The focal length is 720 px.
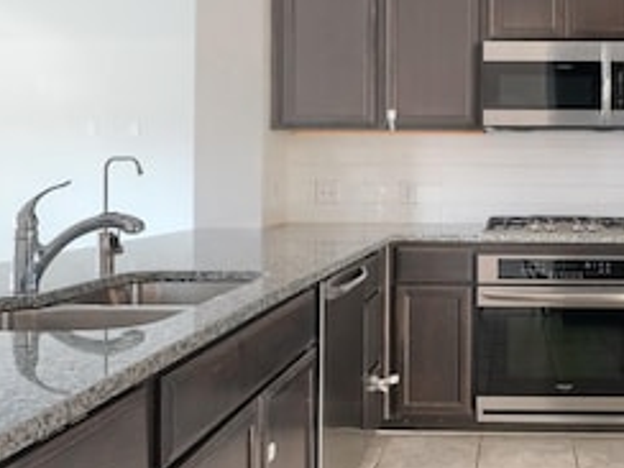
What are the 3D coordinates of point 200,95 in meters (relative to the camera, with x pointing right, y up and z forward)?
(-0.48, 0.64, 3.48)

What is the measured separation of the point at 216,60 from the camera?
135 inches

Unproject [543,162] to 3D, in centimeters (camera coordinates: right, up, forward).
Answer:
(121, 37, 357)

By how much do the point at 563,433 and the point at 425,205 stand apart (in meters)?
1.32

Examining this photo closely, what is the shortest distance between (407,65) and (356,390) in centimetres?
155

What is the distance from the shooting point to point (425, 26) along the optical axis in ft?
10.9

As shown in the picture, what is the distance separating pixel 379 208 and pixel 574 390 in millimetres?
1356

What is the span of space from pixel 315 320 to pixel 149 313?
1.67ft

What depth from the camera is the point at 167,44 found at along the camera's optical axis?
7.12m

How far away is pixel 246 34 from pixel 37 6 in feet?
13.3

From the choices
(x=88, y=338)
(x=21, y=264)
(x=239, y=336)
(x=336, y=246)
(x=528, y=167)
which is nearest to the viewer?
(x=88, y=338)

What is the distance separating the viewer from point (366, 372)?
2799 millimetres

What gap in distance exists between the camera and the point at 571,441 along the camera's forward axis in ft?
9.93

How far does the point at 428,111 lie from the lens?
10.9 ft

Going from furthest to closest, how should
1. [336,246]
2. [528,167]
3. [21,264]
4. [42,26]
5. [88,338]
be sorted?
1. [42,26]
2. [528,167]
3. [336,246]
4. [21,264]
5. [88,338]

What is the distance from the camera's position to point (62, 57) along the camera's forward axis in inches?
290

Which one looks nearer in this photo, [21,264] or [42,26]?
[21,264]

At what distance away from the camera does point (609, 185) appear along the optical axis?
3503mm

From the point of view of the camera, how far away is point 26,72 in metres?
7.50

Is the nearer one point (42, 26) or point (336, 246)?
point (336, 246)

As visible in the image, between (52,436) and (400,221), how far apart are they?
2.87m

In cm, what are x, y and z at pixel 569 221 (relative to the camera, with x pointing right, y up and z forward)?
(128, 6, 341)
